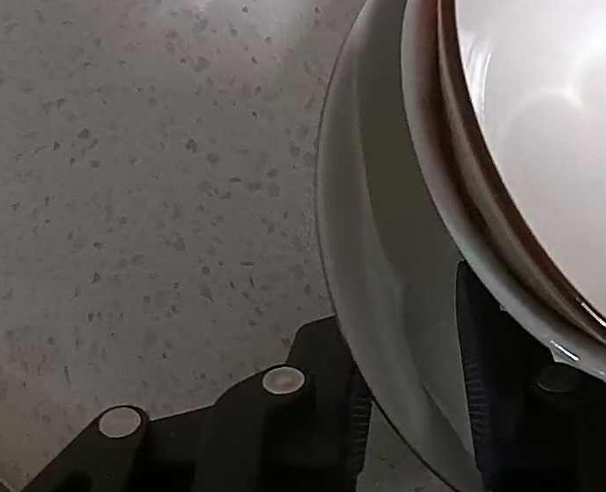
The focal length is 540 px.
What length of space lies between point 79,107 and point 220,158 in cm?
4.2

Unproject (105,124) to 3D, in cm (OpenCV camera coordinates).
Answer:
(-5.2, -2.9, 13.1)

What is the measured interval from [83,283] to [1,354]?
0.105 ft

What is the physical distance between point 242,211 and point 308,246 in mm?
17

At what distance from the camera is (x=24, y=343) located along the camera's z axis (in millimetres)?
124

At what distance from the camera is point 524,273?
7.1 cm

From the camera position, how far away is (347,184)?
9.7 cm

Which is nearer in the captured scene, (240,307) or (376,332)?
(376,332)

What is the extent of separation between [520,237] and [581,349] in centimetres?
2.1

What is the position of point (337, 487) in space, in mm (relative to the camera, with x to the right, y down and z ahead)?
(3, 34, 71)

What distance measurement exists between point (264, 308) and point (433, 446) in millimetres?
51

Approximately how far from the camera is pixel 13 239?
12.7 cm

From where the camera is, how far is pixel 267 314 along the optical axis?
0.408ft

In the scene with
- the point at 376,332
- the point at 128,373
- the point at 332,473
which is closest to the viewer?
the point at 332,473

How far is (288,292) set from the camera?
0.410ft

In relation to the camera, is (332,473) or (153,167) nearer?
(332,473)

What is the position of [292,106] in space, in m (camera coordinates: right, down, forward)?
(-0.003, -0.034, 0.131)

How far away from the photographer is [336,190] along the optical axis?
0.320ft

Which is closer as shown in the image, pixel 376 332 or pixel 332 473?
pixel 332 473

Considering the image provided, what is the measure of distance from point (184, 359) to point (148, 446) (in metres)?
0.049

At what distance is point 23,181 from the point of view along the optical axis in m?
0.129

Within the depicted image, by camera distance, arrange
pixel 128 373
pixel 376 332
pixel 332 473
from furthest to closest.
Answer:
pixel 128 373
pixel 376 332
pixel 332 473

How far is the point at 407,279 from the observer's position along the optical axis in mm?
92
